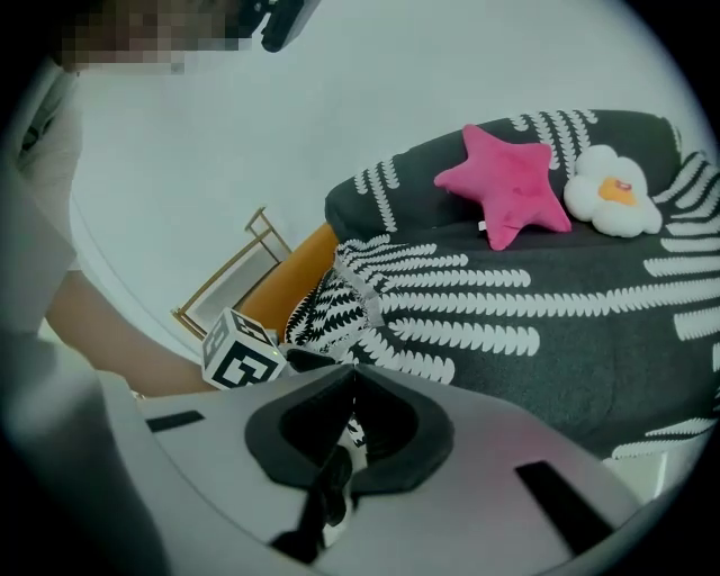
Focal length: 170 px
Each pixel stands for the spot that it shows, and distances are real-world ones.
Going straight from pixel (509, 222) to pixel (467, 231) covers 14.8 centimeters.
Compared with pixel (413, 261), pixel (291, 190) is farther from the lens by 38.8 centimeters.
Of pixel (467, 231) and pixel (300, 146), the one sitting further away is pixel (300, 146).
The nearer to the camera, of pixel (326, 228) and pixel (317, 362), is pixel (317, 362).
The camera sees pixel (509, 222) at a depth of 30.9 centimeters.
